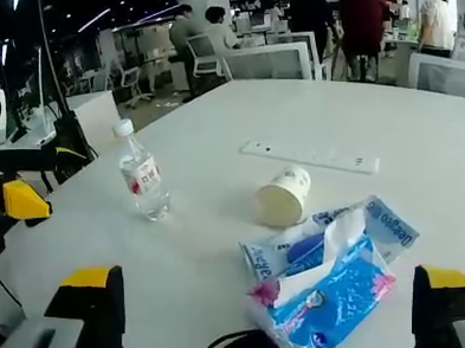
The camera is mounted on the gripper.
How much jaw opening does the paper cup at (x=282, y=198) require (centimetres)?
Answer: 6.2 centimetres
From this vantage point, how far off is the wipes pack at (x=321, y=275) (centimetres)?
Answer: 18.9 centimetres
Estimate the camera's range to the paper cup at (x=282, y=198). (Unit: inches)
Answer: 13.5 inches
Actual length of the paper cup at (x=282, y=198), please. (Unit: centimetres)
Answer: 9.7 centimetres
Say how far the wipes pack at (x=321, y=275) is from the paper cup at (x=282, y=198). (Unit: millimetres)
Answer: 161 millimetres
